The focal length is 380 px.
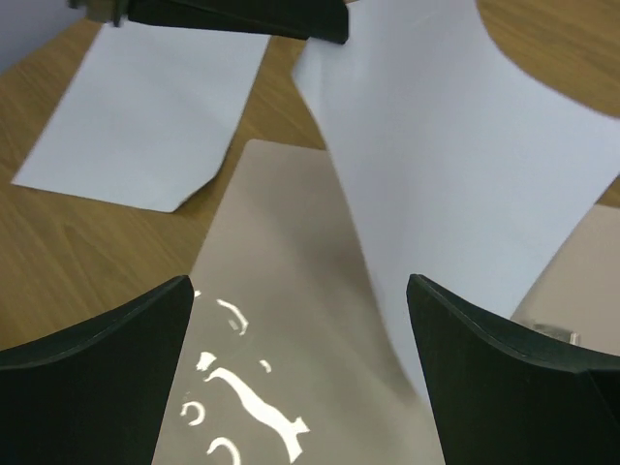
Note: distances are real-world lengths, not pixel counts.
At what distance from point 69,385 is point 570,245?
32.3 centimetres

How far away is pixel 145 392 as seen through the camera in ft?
0.356

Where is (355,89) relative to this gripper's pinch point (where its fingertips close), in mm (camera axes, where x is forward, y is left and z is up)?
(14, -24, 82)

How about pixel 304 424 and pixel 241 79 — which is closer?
pixel 304 424

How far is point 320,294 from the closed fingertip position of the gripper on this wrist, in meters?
0.152

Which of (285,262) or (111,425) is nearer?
(111,425)

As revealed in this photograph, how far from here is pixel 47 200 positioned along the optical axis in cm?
36.7

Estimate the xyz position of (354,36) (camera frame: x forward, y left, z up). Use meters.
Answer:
(0.157, -0.017, 0.082)

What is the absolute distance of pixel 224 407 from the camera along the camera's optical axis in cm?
27.6

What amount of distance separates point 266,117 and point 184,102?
92mm

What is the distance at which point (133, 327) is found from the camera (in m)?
0.101

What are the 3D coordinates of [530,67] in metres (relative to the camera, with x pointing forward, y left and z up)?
(0.351, -0.203, 0.156)

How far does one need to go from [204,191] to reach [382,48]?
226mm

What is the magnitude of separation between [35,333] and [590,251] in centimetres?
45.0

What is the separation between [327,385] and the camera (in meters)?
0.272

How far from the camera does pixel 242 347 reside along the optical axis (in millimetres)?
291

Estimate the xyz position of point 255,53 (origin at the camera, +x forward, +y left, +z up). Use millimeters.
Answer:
(402, 61, 192)

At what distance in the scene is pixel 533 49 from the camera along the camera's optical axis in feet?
1.175

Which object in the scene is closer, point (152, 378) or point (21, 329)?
point (152, 378)

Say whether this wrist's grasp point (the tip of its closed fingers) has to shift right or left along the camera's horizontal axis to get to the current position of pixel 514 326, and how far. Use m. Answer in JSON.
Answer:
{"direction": "right", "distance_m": 0.055}

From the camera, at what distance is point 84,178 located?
0.370 m

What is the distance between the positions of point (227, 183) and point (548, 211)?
0.265 metres

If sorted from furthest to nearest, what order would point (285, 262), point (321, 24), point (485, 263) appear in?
point (285, 262)
point (485, 263)
point (321, 24)

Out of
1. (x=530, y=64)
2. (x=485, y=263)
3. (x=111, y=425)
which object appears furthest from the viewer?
(x=530, y=64)

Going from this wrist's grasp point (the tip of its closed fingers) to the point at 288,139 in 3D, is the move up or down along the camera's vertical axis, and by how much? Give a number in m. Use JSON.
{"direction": "up", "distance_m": 0.108}

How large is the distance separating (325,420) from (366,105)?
211mm

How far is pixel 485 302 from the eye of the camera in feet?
0.870
